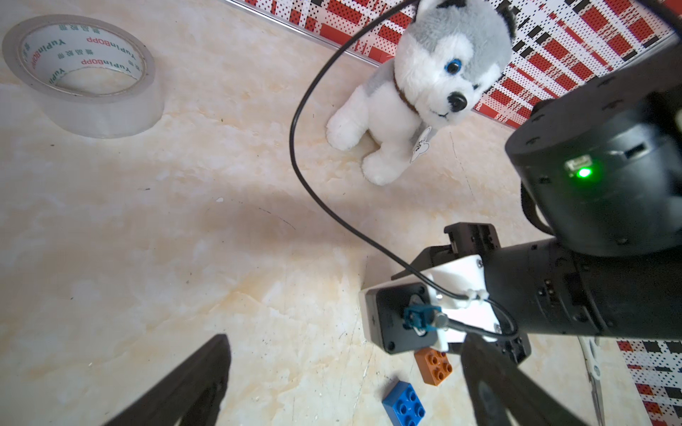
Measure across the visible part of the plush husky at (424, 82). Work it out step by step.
True size ≈ 9.9 cm
Edges: (392, 58), (466, 115)
Size in pixels = √((466 - 392)² + (115 - 58)²) = 93 px
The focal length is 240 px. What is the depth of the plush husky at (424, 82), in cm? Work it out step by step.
Depth = focal length × true size / size in pixels = 240 × 9.9 / 93 = 25.5 cm
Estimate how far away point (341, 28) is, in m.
0.48
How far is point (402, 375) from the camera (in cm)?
28.0
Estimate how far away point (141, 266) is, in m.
0.21
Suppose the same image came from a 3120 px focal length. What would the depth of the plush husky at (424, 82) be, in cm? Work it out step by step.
Depth = focal length × true size / size in pixels = 3120 × 9.9 / 93 = 332.1 cm
